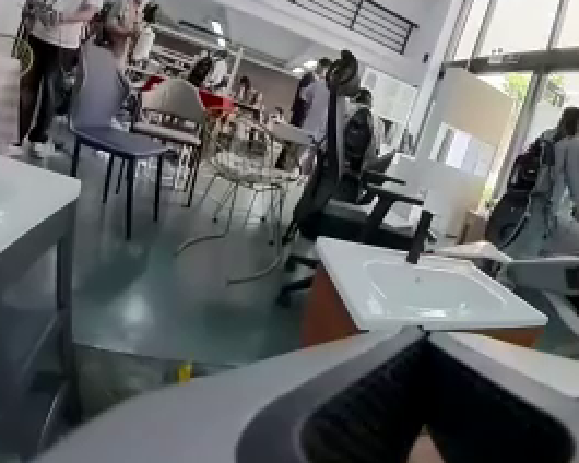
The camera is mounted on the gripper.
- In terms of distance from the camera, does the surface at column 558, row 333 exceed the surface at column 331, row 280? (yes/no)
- Yes
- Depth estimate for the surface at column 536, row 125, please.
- About 3.08 m
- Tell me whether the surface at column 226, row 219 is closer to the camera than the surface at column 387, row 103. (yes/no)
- Yes
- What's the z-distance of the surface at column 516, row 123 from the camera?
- About 3.33 m
